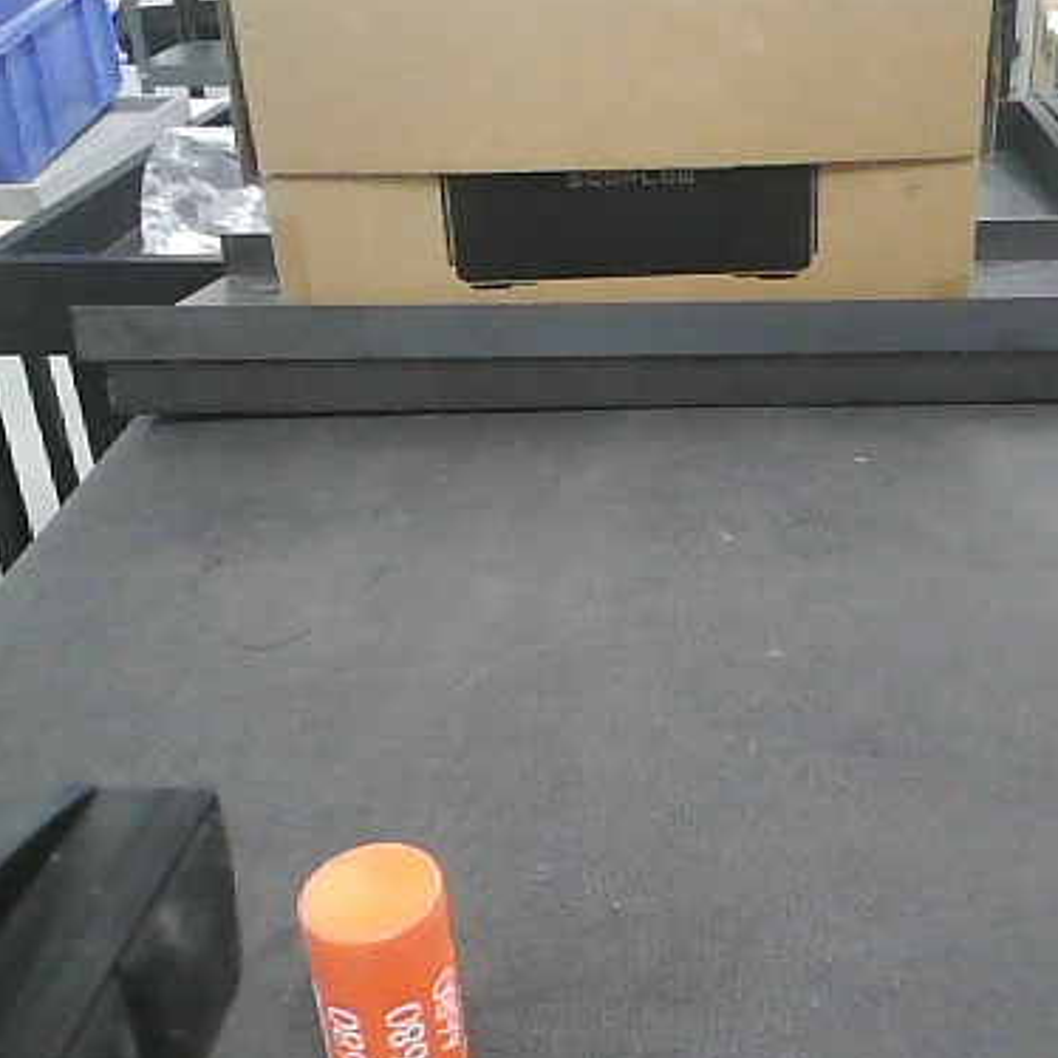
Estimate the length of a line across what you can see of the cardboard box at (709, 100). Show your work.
Physical span ≈ 45.2 cm
Edges: (248, 106), (984, 98)
Span in the image = √((984 − 248)² + (106 − 98)²) = 736 px
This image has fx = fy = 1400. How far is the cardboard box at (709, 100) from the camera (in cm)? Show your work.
Depth = focal length × physical span / span in the image = 1400 × 45.2 / 736 = 86.0 cm
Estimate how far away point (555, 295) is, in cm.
92.3
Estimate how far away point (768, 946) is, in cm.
52.3
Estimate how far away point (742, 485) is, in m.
0.843
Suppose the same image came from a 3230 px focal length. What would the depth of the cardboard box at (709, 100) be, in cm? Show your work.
Depth = focal length × physical span / span in the image = 3230 × 45.2 / 736 = 198.4 cm
